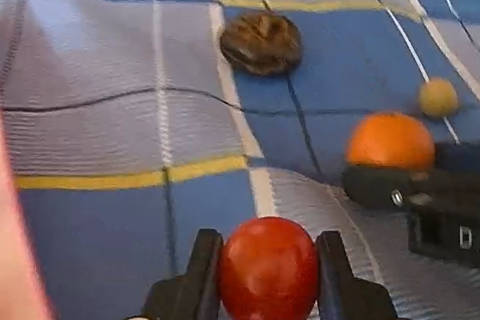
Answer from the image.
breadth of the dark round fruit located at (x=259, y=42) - 2 inches.
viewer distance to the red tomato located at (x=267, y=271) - 4 inches.
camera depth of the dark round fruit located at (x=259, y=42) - 10 inches.
